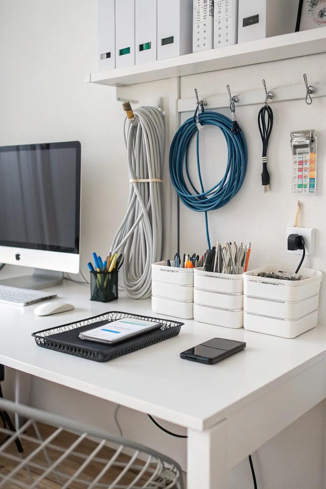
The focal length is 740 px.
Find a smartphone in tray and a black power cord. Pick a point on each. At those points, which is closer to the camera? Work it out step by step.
Smartphone in tray: at (118, 330), depth ≈ 179.4 cm
Black power cord: at (265, 138), depth ≈ 202.0 cm
Compare the depths: 179.4 < 202.0
Answer: smartphone in tray
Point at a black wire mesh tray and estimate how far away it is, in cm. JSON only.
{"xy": [102, 350], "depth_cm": 168.8}
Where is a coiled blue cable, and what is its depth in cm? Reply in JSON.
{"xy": [230, 170], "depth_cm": 208.6}
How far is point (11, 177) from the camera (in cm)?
250.2
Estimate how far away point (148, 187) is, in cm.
223.1
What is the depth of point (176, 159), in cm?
220.9
